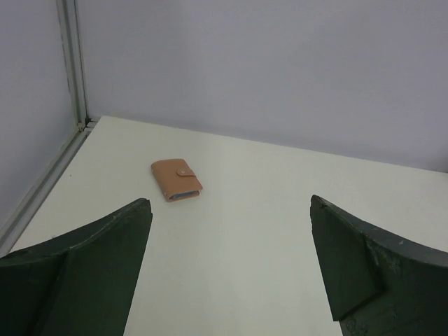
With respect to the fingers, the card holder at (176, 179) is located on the left.
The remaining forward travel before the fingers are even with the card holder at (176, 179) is 10 in.
